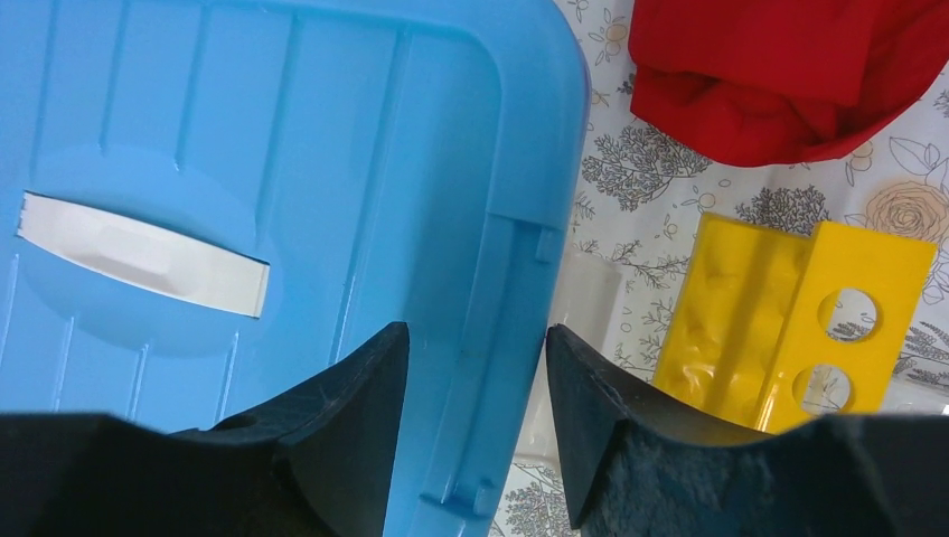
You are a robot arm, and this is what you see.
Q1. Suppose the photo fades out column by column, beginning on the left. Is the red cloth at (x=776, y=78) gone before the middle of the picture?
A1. no

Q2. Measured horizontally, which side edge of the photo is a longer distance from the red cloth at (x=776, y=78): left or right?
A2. left

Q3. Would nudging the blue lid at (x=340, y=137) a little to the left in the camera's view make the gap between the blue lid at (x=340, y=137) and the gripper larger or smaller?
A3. larger

